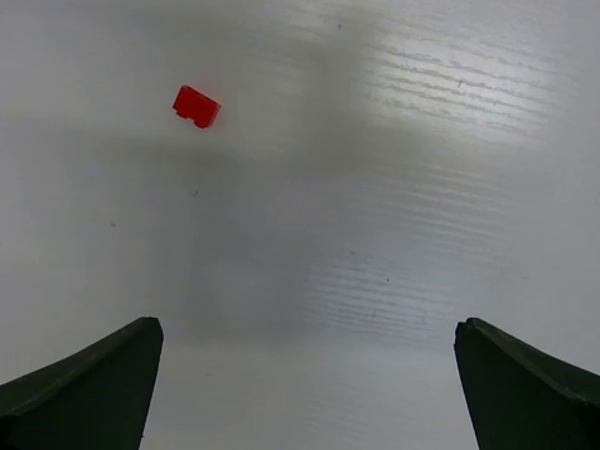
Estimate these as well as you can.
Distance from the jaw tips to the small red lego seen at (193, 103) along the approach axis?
around 3.7 in

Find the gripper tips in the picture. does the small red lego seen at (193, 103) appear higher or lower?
higher

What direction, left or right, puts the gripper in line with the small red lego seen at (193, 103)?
left

